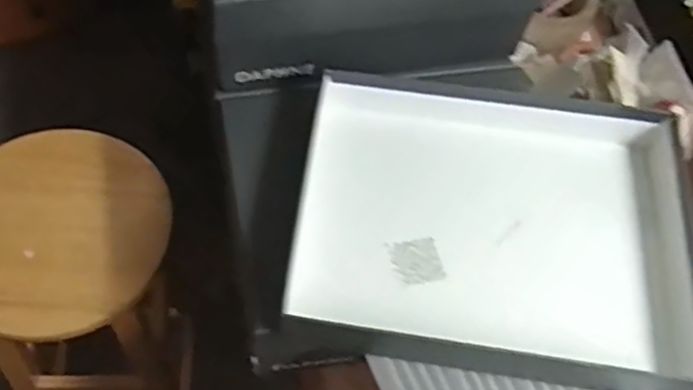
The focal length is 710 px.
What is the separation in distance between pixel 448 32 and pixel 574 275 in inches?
9.88

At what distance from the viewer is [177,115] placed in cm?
148.0

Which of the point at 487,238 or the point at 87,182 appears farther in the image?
the point at 87,182

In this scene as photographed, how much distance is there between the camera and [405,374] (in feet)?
1.775

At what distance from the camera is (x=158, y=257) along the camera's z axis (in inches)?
31.27

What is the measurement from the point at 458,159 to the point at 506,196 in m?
0.053

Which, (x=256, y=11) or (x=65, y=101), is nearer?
(x=256, y=11)

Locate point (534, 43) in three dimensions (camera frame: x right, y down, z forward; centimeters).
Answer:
(23.0, -18.6, 90.6)

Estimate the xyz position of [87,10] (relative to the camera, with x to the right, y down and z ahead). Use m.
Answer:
(-0.621, -0.443, 1.662)

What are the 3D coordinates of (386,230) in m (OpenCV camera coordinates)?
(0.033, 0.030, 0.597)

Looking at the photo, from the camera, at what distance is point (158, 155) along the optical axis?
1493mm

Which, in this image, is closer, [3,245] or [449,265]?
[449,265]

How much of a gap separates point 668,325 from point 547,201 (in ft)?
0.442

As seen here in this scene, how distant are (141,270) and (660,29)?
63.9 centimetres

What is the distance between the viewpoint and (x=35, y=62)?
5.461 ft

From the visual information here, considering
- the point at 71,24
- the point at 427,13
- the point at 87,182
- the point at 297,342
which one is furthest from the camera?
the point at 71,24

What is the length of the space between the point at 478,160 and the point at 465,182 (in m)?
0.026

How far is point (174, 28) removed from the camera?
1.789 m

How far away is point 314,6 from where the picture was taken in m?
0.614

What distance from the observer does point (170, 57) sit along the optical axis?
5.972ft

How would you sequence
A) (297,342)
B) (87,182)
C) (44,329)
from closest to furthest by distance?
(297,342) < (44,329) < (87,182)

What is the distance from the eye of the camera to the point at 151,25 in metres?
1.760

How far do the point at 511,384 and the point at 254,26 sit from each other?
1.192 ft
